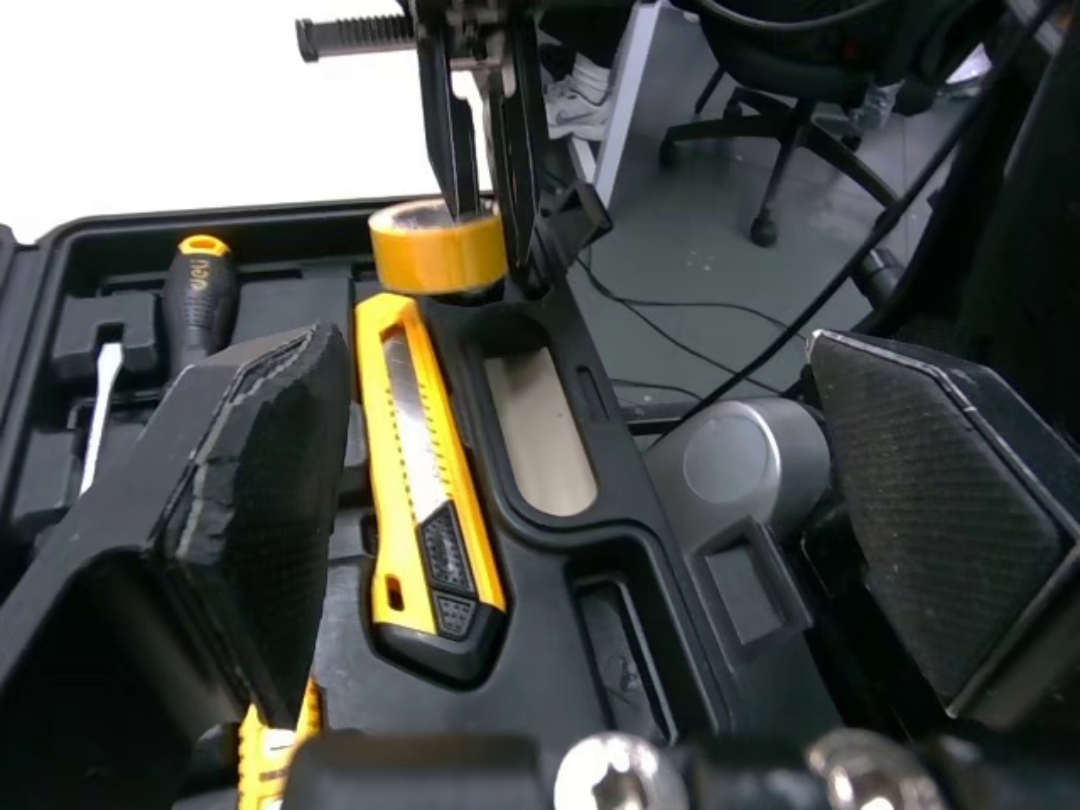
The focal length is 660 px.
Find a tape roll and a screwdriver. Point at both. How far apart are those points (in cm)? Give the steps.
Tape roll: pixel (429, 253), depth ~ 20.9 cm
Screwdriver: pixel (199, 294), depth ~ 23.0 cm
Gap in the image plane ~ 8.5 cm
Depth gap = 23.0 - 20.9 = 2.1 cm
Total distance = sqrt(gap in the image plane**2 + depth gap**2) = sqrt(8.5**2 + 2.1**2) = 8.8 cm
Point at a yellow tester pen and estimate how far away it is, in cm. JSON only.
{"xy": [436, 589], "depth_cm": 18.4}
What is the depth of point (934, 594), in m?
0.073
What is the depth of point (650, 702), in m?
0.188
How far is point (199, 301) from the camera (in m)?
0.229
